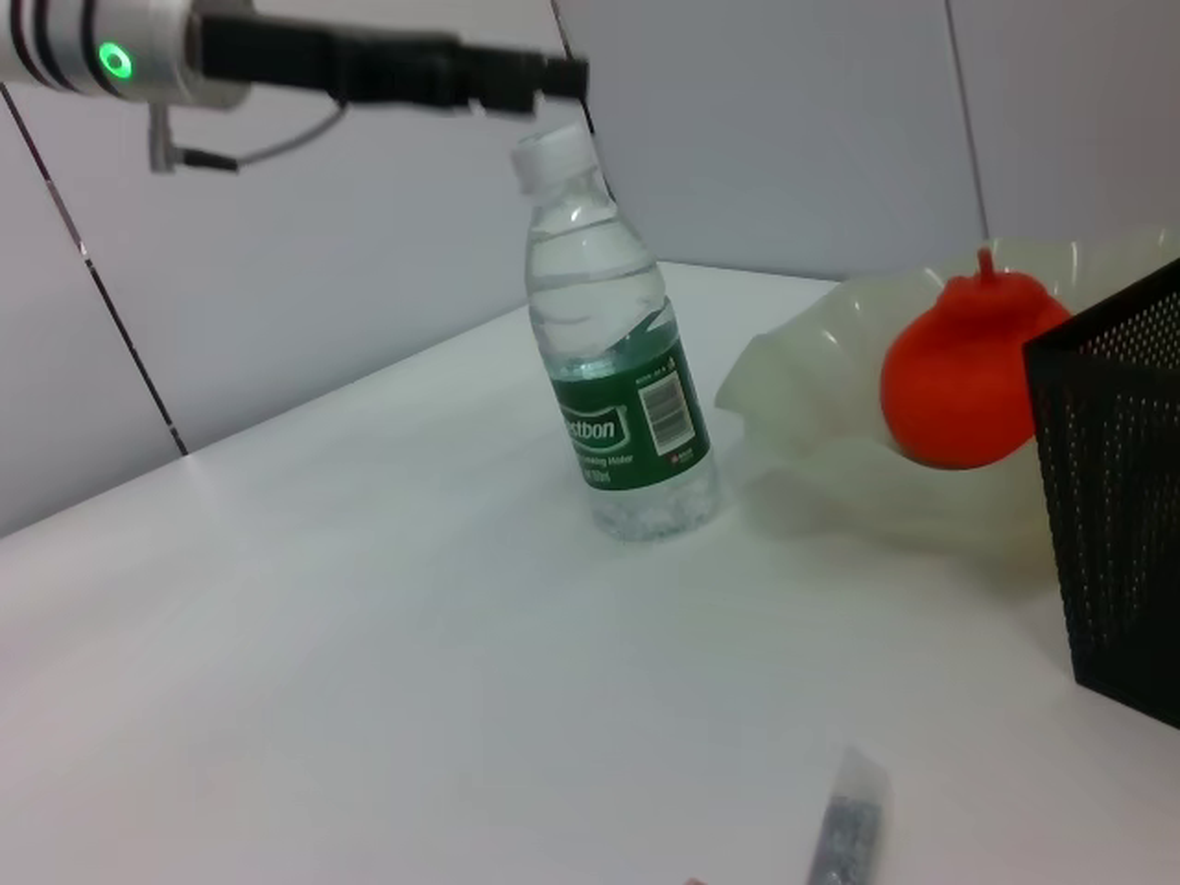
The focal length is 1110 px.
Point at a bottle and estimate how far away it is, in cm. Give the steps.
Pixel: (616, 369)
Edge pixels: (541, 137), (674, 534)
Apparent size = √((674 - 541)² + (534 - 137)²) = 419 px
Physical size ≈ 17.7 cm
Distance from the camera = focal length × physical size / apparent size = 1110 × 17.7 / 419 = 46.9 cm
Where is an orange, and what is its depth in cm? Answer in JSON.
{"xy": [968, 380], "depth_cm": 44.8}
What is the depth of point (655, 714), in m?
0.384
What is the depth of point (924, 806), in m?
0.311
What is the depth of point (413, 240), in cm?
89.1
